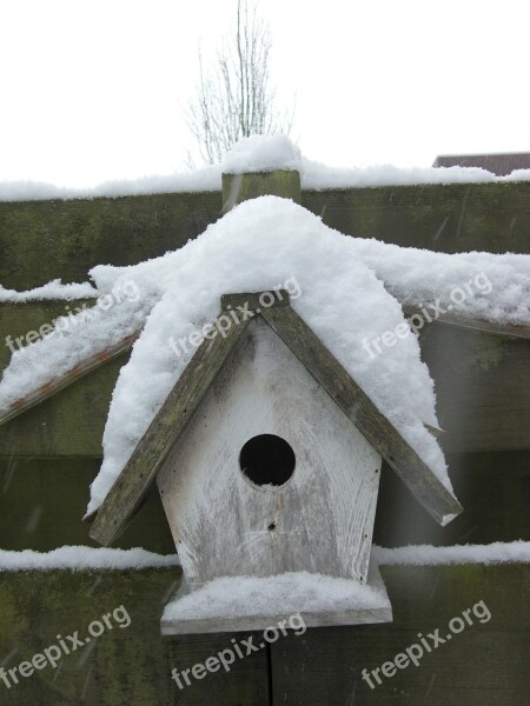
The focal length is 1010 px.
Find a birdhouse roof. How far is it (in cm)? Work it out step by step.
Location: (207, 375)
Opposite edges: (154, 418), (373, 404)
Size in the image = √((373 − 154)² + (418 − 404)²) = 219 px
Physical size ≈ 14.6 cm
Distance = focal length × physical size / size in the image = 1010 × 14.6 / 219 = 67.3 cm
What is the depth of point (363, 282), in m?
0.721
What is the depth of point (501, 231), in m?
0.935
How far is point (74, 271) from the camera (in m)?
0.953
